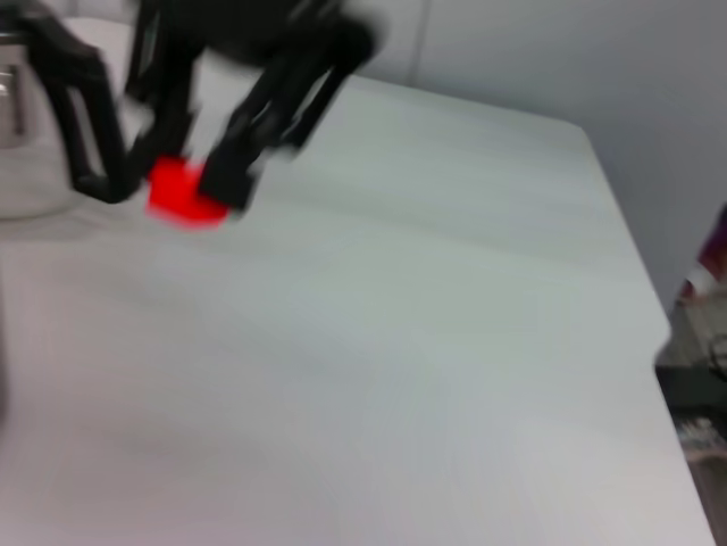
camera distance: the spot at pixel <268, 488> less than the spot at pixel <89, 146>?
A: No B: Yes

B: Yes

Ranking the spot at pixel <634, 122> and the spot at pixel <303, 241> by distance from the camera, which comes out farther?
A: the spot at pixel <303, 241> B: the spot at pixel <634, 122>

B: the spot at pixel <634, 122>

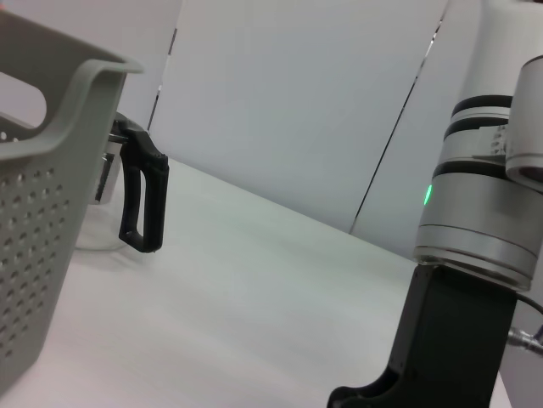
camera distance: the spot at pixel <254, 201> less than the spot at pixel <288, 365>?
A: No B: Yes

A: No

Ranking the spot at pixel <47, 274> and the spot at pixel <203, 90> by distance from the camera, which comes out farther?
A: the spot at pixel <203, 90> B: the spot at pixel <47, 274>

A: the spot at pixel <203, 90>

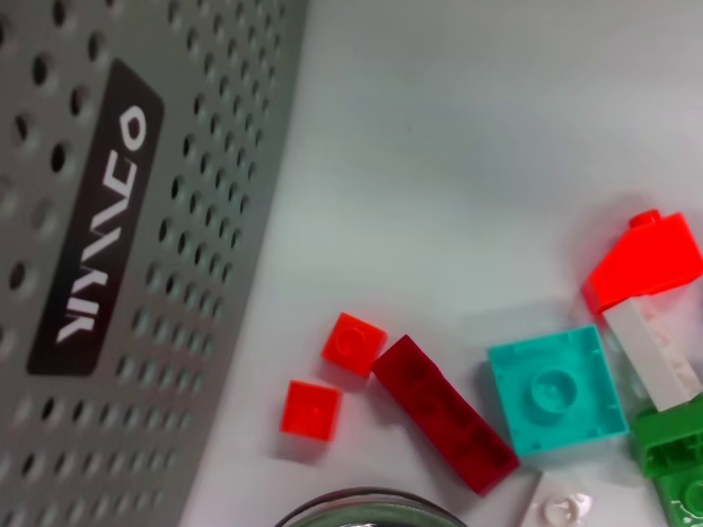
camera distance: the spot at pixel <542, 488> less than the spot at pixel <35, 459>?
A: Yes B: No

B: No

